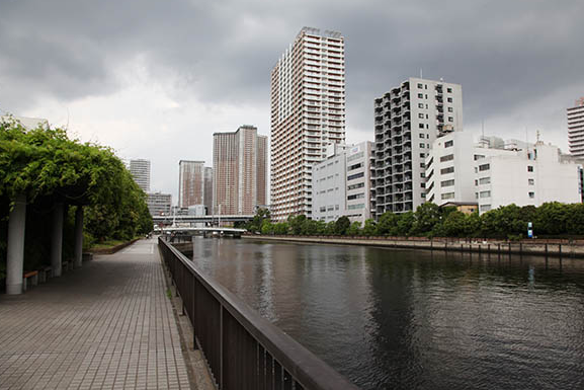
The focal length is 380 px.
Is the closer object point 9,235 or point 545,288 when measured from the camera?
point 9,235

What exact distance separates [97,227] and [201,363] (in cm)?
3015

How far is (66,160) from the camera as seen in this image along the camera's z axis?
31.0ft

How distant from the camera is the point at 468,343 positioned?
1168 centimetres

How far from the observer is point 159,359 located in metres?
5.23

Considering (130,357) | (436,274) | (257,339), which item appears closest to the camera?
(257,339)

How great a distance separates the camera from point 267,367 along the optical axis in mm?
2260

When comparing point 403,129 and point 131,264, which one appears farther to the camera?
point 403,129

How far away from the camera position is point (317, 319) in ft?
46.3

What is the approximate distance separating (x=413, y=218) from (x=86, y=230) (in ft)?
157

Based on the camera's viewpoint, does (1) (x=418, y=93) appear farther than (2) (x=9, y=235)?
Yes

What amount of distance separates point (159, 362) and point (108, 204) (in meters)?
7.81

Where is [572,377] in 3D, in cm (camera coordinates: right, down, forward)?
(694, 451, 951)

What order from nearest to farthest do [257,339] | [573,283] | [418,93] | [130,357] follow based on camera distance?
[257,339], [130,357], [573,283], [418,93]

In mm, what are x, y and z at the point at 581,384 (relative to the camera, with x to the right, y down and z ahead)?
(6850, 4480, 9099)

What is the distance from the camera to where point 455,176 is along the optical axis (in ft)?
208

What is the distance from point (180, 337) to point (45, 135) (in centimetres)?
750

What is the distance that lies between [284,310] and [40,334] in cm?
1035

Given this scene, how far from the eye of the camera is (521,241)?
44.6 m

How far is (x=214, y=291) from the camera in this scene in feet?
12.7

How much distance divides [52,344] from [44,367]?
1068mm

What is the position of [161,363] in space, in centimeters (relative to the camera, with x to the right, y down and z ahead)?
(-174, 224, 508)

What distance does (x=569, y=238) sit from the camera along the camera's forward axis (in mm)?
42007
